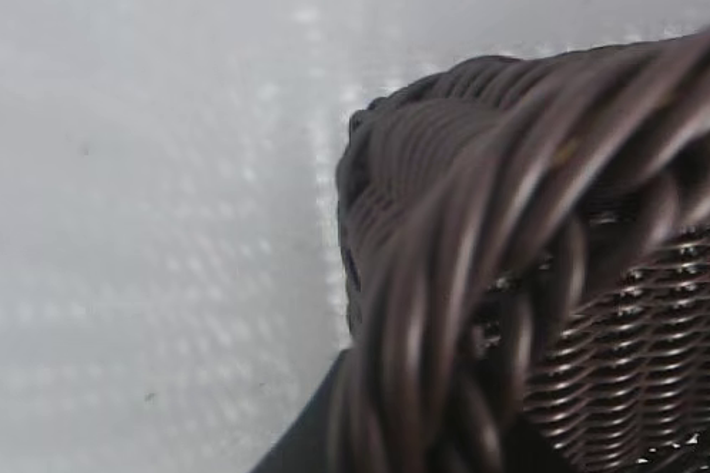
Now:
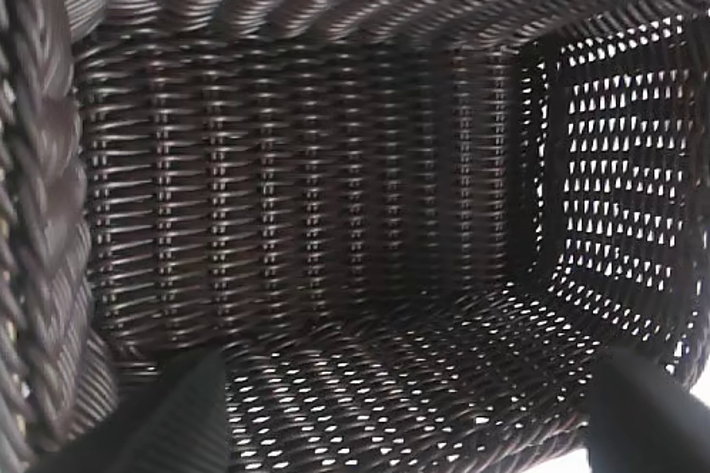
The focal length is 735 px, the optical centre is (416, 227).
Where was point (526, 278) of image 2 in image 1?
out of view
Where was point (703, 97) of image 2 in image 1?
out of view
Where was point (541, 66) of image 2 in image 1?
out of view
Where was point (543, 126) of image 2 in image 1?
out of view
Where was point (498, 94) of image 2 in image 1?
out of view
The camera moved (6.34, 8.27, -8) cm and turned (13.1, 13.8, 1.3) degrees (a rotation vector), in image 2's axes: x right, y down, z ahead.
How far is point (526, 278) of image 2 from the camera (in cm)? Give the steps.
Match in image 1: out of view, so can't triangulate
Depth by eye ~ 37.3 cm
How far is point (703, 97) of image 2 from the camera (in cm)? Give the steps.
Match in image 1: out of view, so can't triangulate
Depth by eye ~ 30.0 cm
